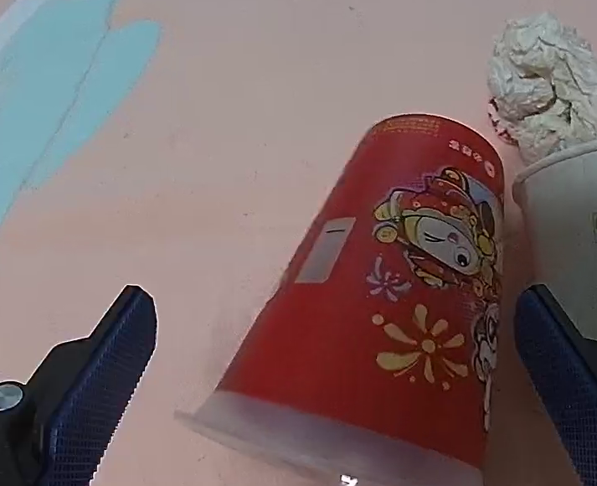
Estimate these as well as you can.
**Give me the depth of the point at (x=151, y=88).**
263 millimetres.

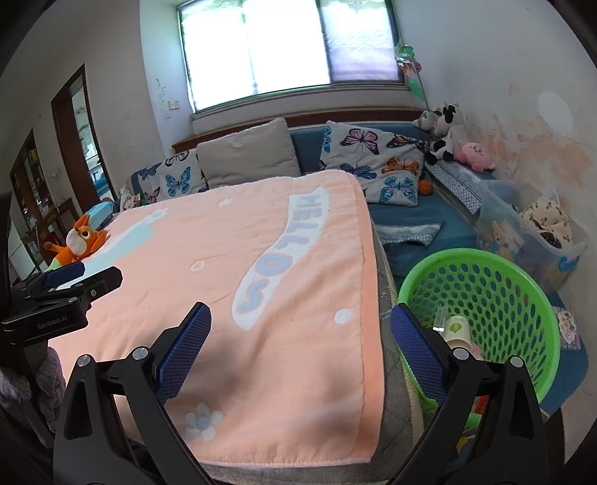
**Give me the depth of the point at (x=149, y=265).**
401 millimetres.

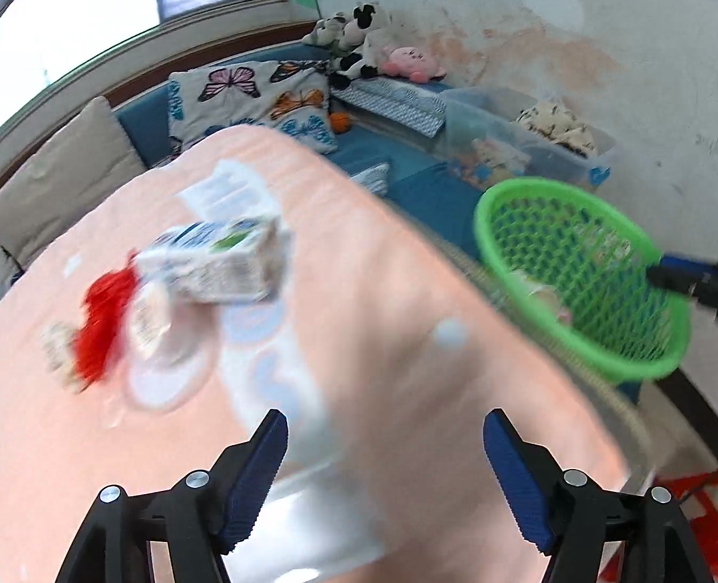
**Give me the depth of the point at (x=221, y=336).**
229 millimetres.

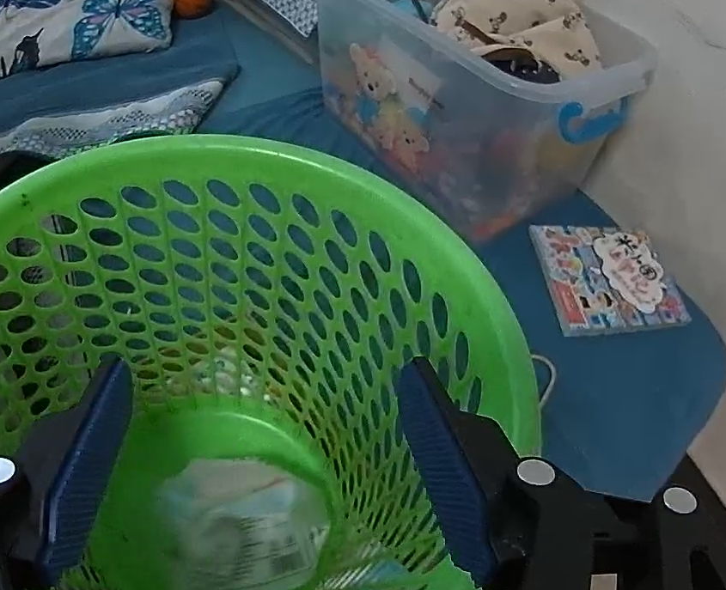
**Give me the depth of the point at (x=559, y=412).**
523 millimetres.

